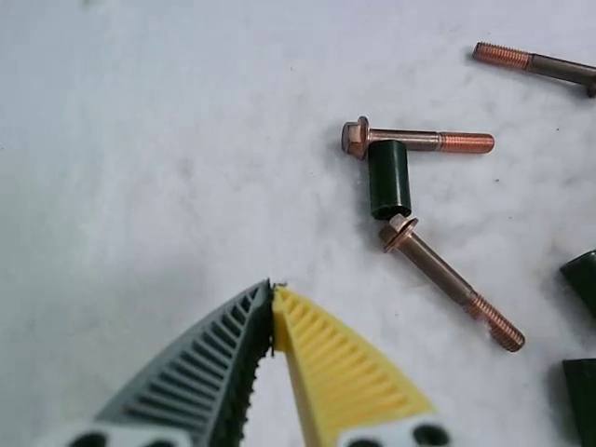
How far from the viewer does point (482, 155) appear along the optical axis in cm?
20.8

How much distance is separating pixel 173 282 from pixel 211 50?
0.127 meters

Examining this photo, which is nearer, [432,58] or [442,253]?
[442,253]

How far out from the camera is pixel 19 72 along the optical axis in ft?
0.708

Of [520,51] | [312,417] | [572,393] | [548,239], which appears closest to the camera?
[312,417]

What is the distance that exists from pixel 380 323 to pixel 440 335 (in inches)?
1.01

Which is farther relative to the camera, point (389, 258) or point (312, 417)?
point (389, 258)

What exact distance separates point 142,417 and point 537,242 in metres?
0.181

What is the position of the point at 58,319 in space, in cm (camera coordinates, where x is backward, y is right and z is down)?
(-16.9, -9.7, 3.9)

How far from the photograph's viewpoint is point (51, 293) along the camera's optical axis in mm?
173

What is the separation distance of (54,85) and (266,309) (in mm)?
175

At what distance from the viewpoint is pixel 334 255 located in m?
0.186

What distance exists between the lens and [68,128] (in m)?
0.204

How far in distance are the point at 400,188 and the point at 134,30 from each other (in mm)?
167

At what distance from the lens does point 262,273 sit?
0.182 metres

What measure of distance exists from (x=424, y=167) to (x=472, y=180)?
0.024m

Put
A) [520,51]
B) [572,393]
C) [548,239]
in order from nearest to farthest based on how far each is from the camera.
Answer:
[572,393], [548,239], [520,51]

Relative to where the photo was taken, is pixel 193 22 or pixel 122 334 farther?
pixel 193 22

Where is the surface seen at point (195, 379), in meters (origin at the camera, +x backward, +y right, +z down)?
(-0.090, -0.023, 0.033)

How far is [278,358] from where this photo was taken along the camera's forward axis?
6.65 inches

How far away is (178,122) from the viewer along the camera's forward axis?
20.8cm

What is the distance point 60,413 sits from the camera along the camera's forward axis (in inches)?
6.16

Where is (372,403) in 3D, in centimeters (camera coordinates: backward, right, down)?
(-8.6, 1.5, 3.7)
